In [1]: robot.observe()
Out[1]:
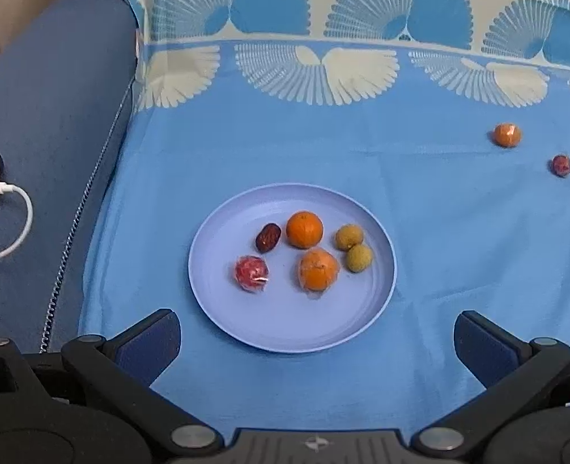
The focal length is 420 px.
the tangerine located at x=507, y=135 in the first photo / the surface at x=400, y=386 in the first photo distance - 392 millimeters
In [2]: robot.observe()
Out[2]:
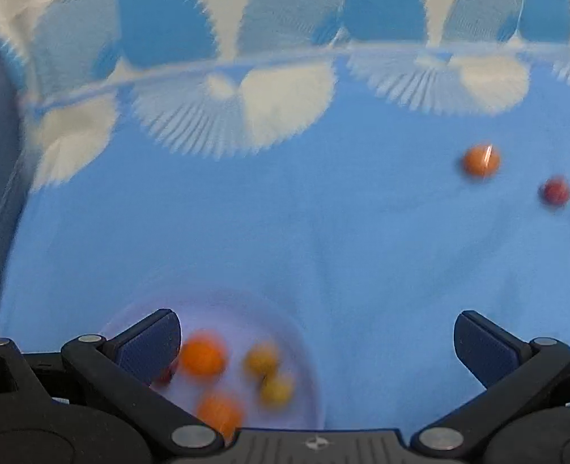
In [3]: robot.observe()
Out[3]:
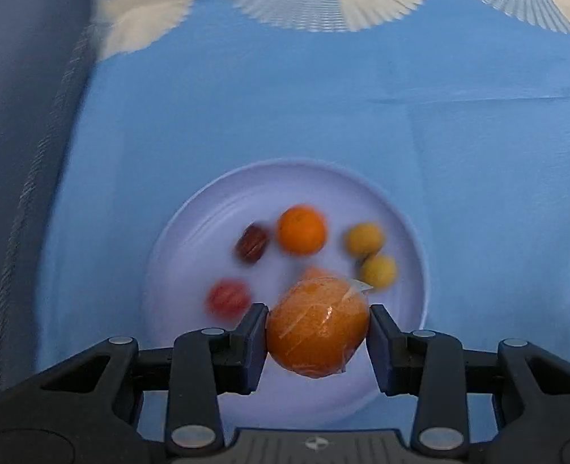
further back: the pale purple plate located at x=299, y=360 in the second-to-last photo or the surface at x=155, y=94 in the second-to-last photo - the surface at x=155, y=94 in the second-to-last photo
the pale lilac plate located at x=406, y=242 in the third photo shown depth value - 297 millimeters
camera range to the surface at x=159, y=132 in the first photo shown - 565 millimeters
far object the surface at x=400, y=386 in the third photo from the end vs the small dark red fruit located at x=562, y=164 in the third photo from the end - the small dark red fruit located at x=562, y=164 in the third photo from the end
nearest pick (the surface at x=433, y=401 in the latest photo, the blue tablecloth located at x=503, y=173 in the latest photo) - the surface at x=433, y=401 in the latest photo
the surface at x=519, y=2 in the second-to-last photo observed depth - 522 millimeters
